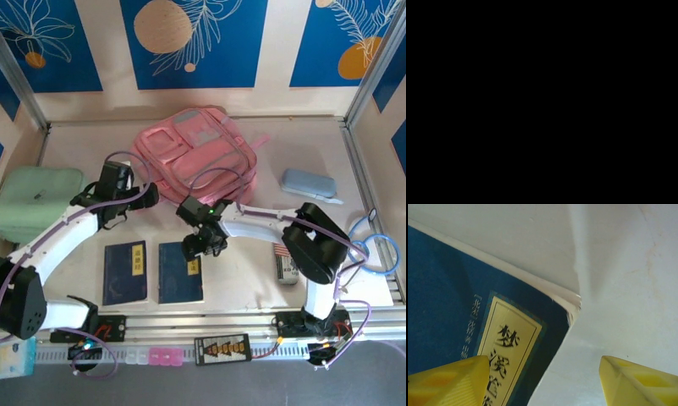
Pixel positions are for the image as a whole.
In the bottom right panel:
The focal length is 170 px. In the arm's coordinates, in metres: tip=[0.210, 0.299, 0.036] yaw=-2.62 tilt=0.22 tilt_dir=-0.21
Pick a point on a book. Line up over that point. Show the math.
Book: at (455, 301)
Where the gripper would land: (548, 349)
Error right in the image ~ -0.056 m
Error up in the image ~ 0.033 m
Image right, in the arm's axes = (cos(yaw), sin(yaw)) = (cos(-2.62), sin(-2.62)) = (-0.867, -0.498)
Image up, in the arm's axes = (-sin(yaw), cos(yaw)) = (0.498, -0.867)
Move = error right * image right + error up * image up = -0.056 * (-0.867, -0.498) + 0.033 * (0.498, -0.867) = (0.065, -0.001) m
Target = tip + move = (0.210, 0.299) + (0.065, -0.001) = (0.275, 0.298) m
Length of the move = sqrt(0.065**2 + (-0.001)**2) = 0.065 m
Lined up to begin with (within 0.02 m)? 0.065 >= 0.02, so no
